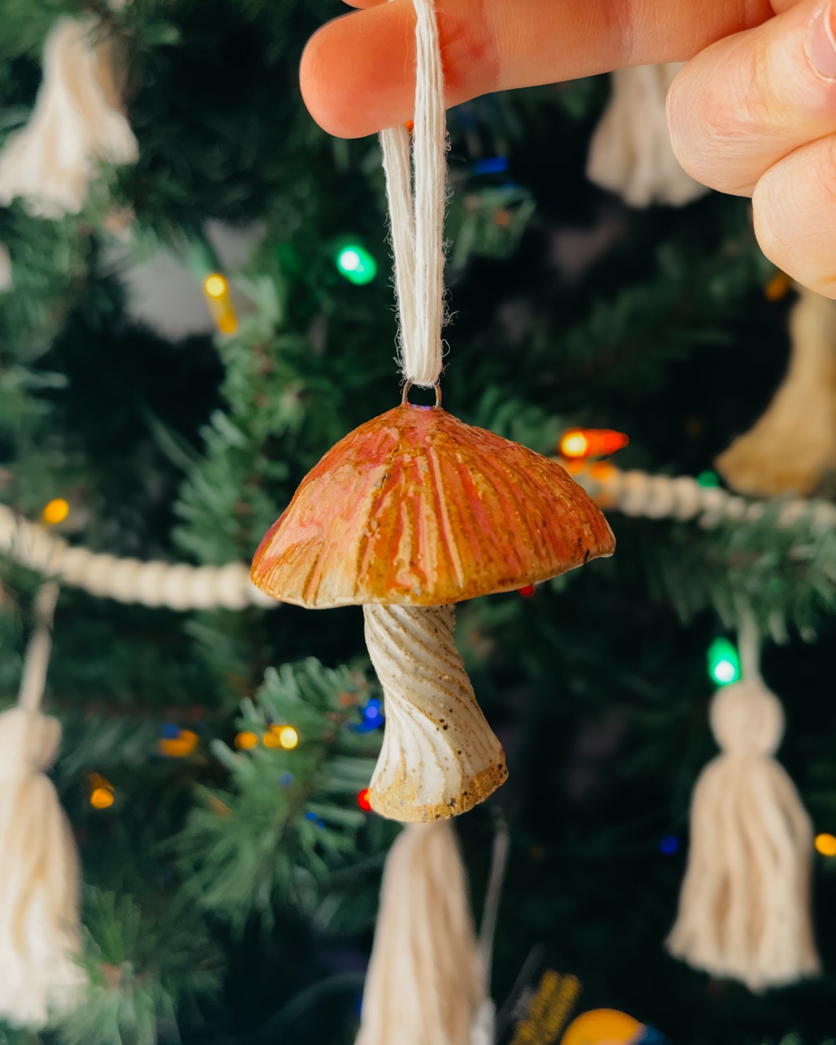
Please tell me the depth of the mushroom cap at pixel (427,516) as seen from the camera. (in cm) 12.5cm
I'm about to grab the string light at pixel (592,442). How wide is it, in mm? 7mm
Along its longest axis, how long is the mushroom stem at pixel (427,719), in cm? 3.3cm
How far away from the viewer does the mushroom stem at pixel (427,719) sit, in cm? 13.9cm
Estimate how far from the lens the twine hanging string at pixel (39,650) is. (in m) 0.213m
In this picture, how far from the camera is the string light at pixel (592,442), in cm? 21.3cm
